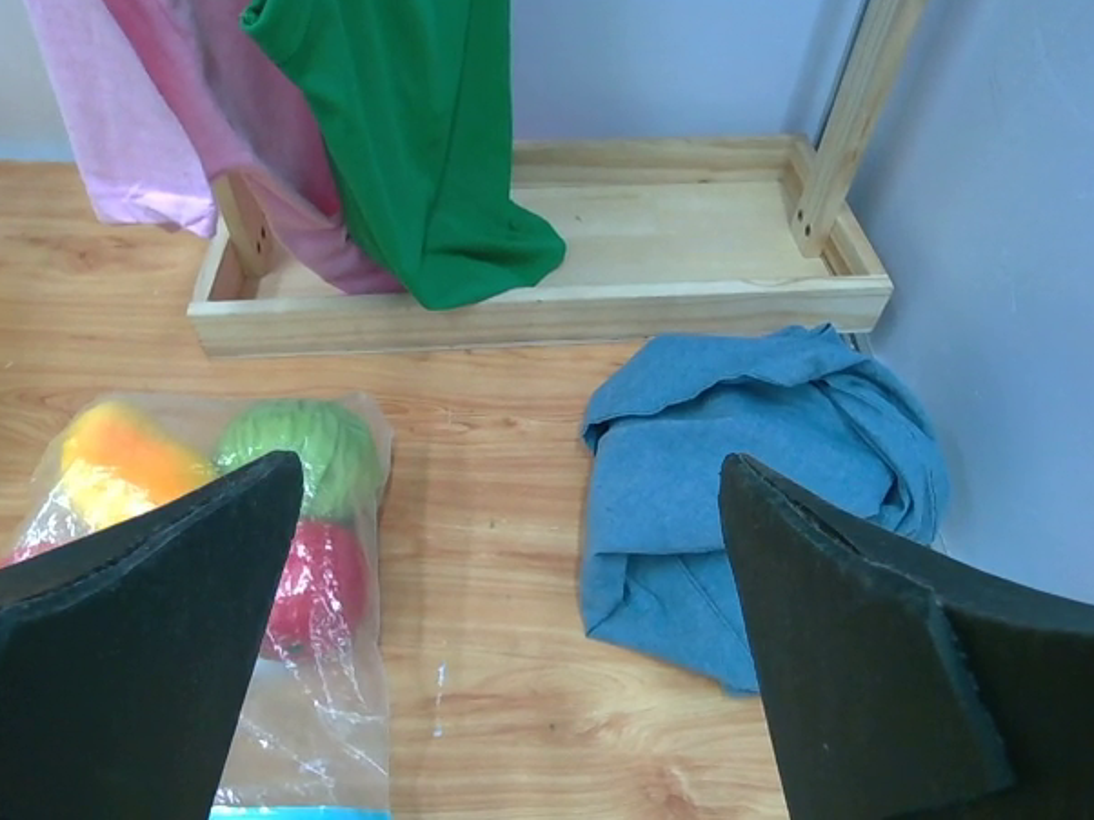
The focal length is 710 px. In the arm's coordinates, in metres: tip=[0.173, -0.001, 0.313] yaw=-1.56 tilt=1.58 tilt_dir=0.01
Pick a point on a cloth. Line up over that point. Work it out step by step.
Cloth: pixel (791, 400)
Going straight down, the gripper lands at: (511, 788)
Offset right in the picture ≈ 0.178 m
Offset up in the picture ≈ 0.212 m
Picture right, in the arm's axes = (cos(yaw), sin(yaw)) = (cos(-1.56), sin(-1.56)) = (0.011, -1.000)
Picture up, in the arm's axes = (-sin(yaw), cos(yaw)) = (1.000, 0.011)
Move = offset right × picture right + offset up × picture up = 0.178 × (0.011, -1.000) + 0.212 × (1.000, 0.011) = (0.214, -0.176) m
Target = tip + move = (0.173, -0.001) + (0.214, -0.176) = (0.387, -0.177) m
Length of the move = √(0.214² + (-0.176)²) = 0.277 m
Lined up before the move (within 0.02 m)? 0.277 ≥ 0.02, so no
